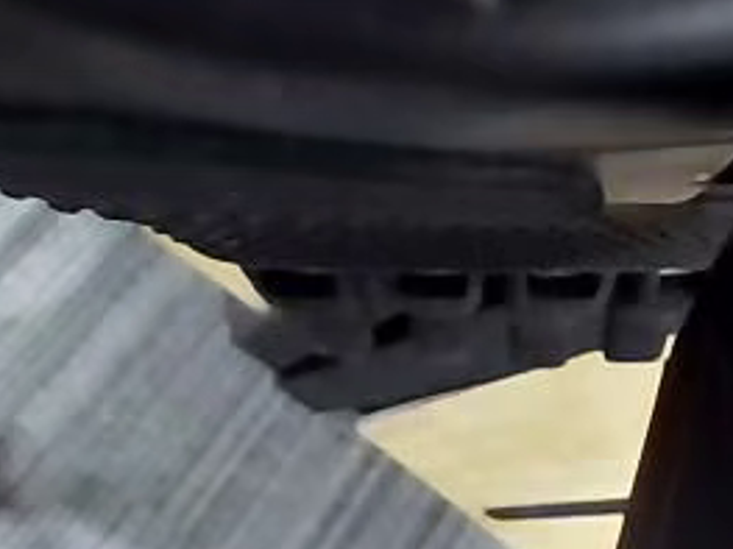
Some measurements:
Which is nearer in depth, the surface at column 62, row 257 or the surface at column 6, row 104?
the surface at column 6, row 104
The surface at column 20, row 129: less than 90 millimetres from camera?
yes
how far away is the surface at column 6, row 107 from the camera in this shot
around 63 millimetres
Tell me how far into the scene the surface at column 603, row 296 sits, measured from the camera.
around 100 millimetres
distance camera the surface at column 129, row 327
around 627 millimetres
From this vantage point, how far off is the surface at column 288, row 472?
around 632 millimetres
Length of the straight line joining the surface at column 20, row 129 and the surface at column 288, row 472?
around 590 millimetres
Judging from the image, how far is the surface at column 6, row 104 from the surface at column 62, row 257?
around 593 millimetres
